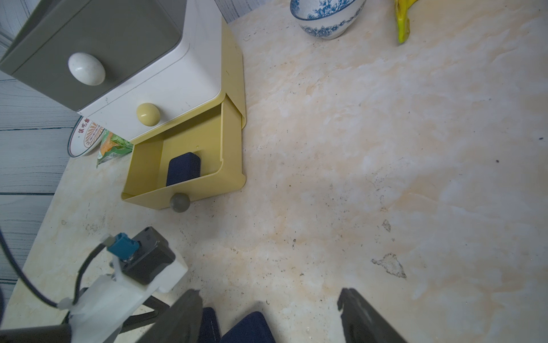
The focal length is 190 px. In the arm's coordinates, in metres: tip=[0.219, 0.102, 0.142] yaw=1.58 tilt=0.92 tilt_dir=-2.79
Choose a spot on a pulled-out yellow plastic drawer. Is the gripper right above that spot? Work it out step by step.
Pulled-out yellow plastic drawer: pixel (213, 185)
Going straight down, the gripper lands at: (320, 278)
Gap right in the picture ≈ -0.136 m
Gap up in the picture ≈ 0.109 m
Picture right, in the arm's axes = (cos(yaw), sin(yaw)) = (cos(1.58), sin(1.58)) = (-0.009, 1.000)
Picture up, in the arm's axes = (-sin(yaw), cos(yaw)) = (-1.000, -0.009)
Move = gap right × picture right + gap up × picture up = -0.136 × (-0.009, 1.000) + 0.109 × (-1.000, -0.009) = (-0.108, -0.137) m
Goal = tip + move = (0.219, 0.102) + (-0.108, -0.137) = (0.111, -0.035) m
Distance to move = √((-0.108)² + (-0.137)²) = 0.174 m
Lined up (within 0.02 m)? 0.174 ≥ 0.02, so no
